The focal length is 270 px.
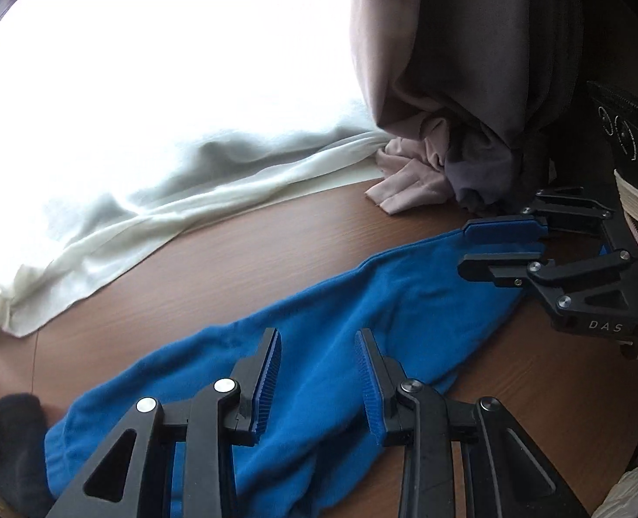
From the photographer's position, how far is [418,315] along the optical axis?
0.237 m

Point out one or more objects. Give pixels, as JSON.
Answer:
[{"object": "dark garment", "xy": [7, 447]}]

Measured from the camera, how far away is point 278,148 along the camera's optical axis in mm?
403

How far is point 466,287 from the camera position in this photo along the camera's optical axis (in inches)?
10.27

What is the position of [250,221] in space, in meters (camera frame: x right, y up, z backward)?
(-0.093, 0.050, -0.352)

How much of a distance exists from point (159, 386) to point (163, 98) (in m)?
0.348

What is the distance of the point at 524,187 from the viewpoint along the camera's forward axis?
0.288m

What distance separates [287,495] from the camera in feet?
0.416

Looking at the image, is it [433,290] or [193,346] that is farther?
[433,290]

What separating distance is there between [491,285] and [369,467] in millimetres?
232

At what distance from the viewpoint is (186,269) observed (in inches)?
11.83

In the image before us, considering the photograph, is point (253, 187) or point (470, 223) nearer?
point (470, 223)

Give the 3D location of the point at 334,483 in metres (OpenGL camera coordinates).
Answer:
(0.011, -0.163, -0.143)

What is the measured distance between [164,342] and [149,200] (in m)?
0.227

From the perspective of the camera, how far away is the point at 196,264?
0.304 meters

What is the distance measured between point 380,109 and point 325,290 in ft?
0.679

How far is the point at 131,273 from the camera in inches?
11.72

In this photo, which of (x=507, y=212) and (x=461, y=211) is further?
(x=461, y=211)
